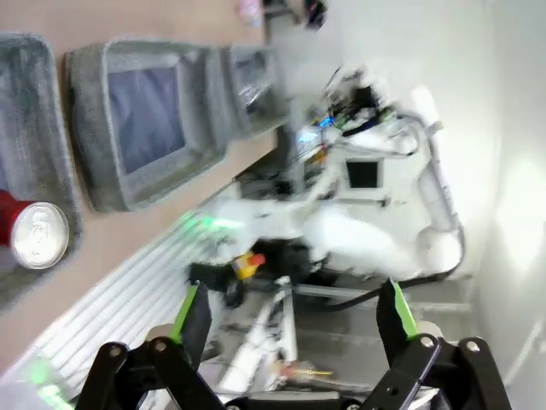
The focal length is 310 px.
Please determine how far apart the spot at pixel x=266, y=290 and the spot at pixel x=200, y=301 are. (Unit: cm)
Answer: 113 cm
Find the distance between the spot at pixel x=321, y=33 and the camera. (Unit: cm)
Answer: 297 cm
At what distance from the camera does the spot at pixel x=215, y=103 appear, in cm?
Answer: 54 cm
